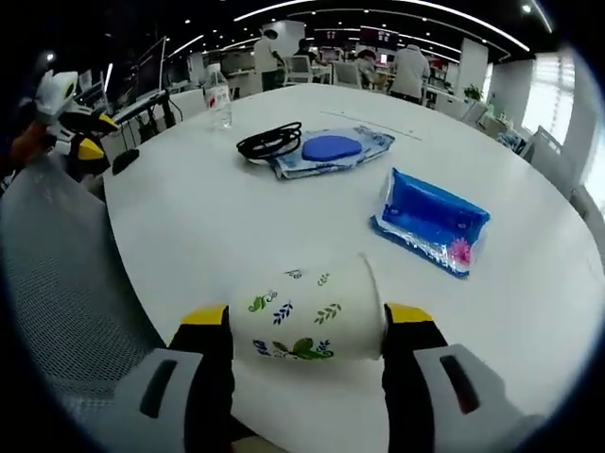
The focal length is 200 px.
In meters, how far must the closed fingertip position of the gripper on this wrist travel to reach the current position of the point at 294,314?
0.046

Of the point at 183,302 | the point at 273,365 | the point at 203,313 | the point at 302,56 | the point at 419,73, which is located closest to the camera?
the point at 203,313

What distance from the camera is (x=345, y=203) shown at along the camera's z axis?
0.755ft

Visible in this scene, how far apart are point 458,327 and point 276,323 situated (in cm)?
16.0

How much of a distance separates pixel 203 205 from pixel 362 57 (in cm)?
266.0

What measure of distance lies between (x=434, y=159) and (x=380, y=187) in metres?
0.191

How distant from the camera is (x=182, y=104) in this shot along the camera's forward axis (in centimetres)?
147.8

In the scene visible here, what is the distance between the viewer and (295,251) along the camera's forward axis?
0.184m

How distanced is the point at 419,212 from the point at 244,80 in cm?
519.0

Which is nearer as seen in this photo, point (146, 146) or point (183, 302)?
point (183, 302)

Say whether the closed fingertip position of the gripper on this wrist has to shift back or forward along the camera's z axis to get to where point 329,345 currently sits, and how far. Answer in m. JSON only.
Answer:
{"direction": "back", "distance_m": 0.046}

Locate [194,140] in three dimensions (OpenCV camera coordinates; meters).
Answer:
(-0.269, -0.200, 0.400)

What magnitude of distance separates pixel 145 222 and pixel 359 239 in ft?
0.910

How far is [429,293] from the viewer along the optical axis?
14.8cm

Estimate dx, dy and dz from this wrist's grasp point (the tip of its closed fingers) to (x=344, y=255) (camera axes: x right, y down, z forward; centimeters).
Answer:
(2.4, -2.5, 5.3)

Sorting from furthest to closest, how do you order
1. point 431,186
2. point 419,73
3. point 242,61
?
1. point 242,61
2. point 419,73
3. point 431,186

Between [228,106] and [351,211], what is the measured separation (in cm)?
41.1

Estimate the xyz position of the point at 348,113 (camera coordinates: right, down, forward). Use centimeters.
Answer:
(11.9, -30.6, 49.3)

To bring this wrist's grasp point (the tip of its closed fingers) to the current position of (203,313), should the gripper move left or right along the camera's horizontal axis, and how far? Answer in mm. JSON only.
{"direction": "left", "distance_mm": 64}

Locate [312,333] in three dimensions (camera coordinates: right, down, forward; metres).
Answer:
(0.003, 0.051, 0.082)

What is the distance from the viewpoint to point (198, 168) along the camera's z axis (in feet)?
0.982

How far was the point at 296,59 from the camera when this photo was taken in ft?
7.092

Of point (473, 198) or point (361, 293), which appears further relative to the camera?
point (473, 198)

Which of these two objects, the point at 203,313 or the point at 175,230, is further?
the point at 175,230

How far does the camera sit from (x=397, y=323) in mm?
77

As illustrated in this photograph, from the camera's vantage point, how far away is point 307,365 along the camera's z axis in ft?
0.374

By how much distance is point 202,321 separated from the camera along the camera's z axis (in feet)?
0.265
